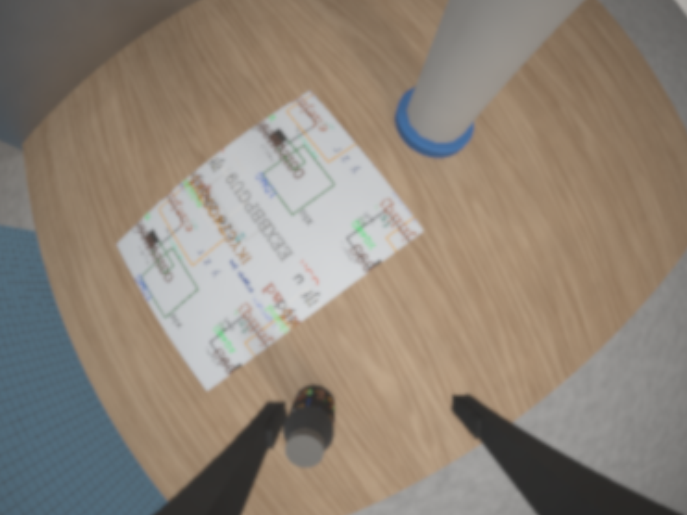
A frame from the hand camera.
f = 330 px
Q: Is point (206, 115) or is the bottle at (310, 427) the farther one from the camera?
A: point (206, 115)
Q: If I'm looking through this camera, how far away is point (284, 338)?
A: ~0.330 m
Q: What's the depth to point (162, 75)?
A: ~0.357 m
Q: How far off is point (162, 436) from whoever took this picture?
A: ~0.319 m
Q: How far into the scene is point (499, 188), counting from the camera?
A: ~0.345 m
